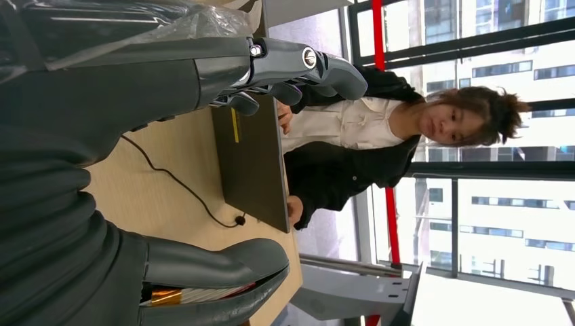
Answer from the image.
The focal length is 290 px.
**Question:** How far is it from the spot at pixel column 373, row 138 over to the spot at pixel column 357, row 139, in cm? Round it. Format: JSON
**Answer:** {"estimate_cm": 5}

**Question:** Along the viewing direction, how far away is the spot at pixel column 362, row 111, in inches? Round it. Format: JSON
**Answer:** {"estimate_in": 36}

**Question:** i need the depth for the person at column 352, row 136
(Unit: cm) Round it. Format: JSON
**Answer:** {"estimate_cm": 91}

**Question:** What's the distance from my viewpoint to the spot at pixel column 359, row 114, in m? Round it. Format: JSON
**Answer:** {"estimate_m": 0.91}

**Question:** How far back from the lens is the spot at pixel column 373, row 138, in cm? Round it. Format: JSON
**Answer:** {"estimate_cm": 90}

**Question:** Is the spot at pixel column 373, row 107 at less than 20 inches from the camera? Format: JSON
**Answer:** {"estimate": false}

